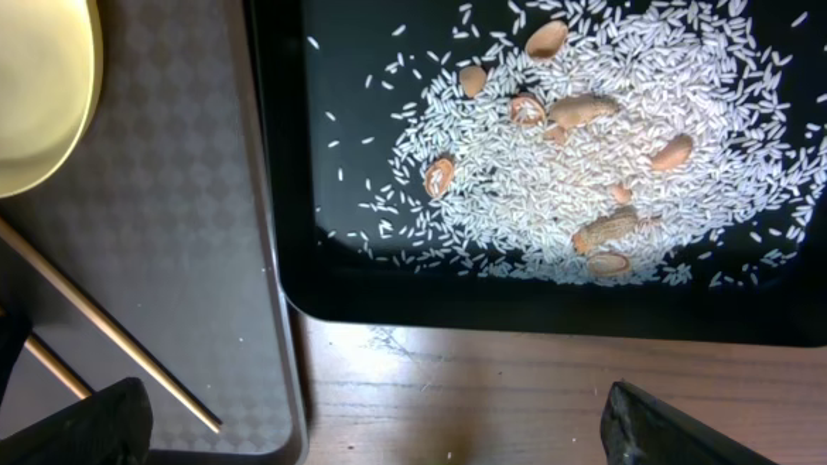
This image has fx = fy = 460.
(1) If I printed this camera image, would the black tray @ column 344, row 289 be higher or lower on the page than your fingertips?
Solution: higher
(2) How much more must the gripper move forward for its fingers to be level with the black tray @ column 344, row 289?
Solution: 15.3 cm
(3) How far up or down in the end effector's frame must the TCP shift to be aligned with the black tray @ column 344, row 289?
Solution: down by 5.4 cm
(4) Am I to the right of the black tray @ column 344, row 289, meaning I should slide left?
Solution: yes
